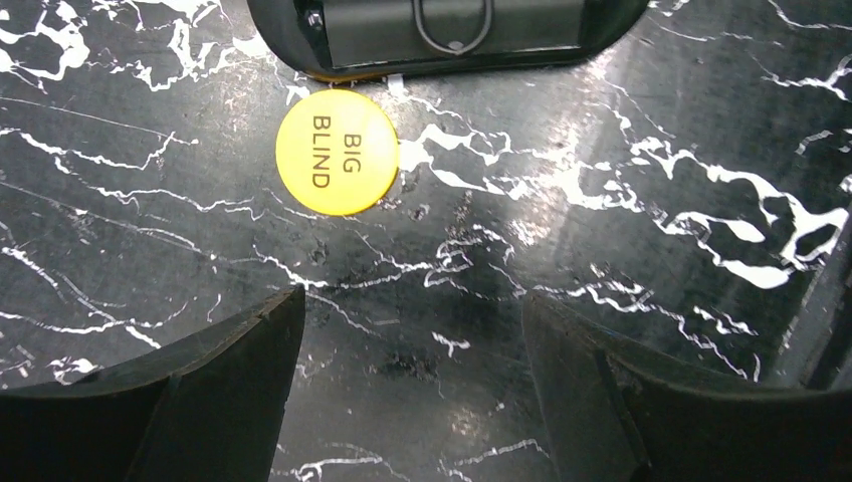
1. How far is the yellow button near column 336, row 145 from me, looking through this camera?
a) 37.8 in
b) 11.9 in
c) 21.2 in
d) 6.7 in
d) 6.7 in
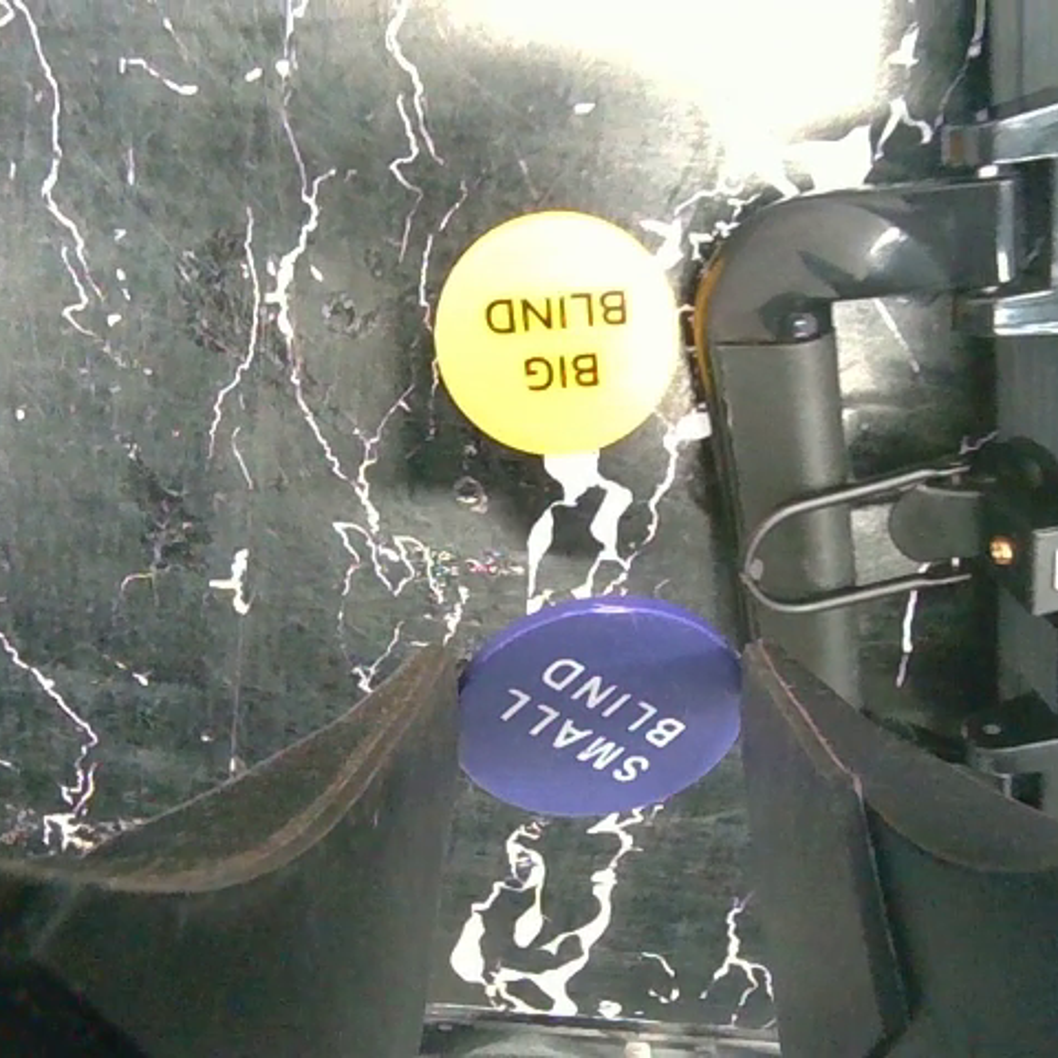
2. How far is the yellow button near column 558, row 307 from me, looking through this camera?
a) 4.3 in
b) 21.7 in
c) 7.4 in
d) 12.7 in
c) 7.4 in
